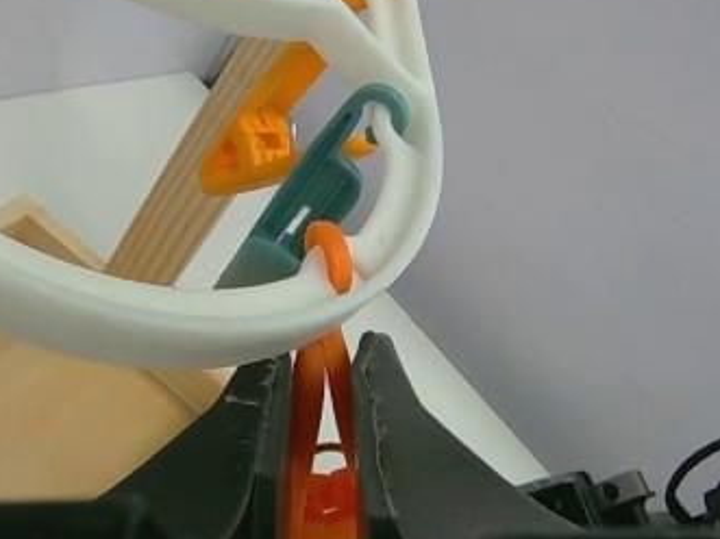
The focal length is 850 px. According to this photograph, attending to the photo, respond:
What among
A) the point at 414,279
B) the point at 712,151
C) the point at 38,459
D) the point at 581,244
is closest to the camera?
the point at 38,459

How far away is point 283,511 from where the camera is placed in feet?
0.355

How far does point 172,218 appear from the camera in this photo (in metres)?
0.567

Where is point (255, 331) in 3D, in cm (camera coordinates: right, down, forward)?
(-1.4, 0.8, 11.6)

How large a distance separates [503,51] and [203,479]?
811 millimetres

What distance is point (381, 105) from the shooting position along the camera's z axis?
6.48 inches

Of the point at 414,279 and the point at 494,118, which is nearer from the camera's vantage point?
the point at 494,118

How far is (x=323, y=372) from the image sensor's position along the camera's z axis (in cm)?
13.5

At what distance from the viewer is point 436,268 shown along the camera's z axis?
0.959 metres

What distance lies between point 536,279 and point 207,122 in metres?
0.482

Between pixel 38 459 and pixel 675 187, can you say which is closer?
pixel 38 459

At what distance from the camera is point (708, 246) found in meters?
0.798

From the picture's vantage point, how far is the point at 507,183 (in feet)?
2.900

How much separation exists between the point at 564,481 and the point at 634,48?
57.2cm

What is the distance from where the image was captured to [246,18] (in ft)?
0.530

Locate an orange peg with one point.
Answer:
[312, 474]

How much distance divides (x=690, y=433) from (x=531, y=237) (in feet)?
0.815

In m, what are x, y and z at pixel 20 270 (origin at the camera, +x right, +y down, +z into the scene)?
(-0.040, 0.000, 0.099)
